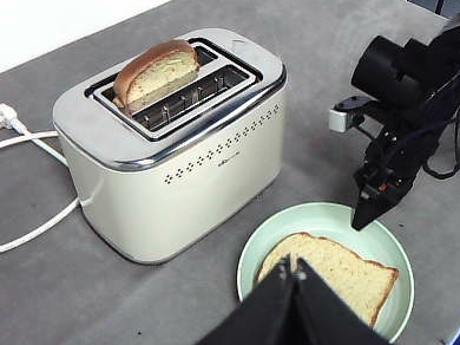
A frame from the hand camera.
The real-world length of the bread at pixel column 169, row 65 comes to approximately 9.5 centimeters.
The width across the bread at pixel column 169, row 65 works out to 4.6 centimeters.
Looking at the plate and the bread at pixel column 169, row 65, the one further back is the plate.
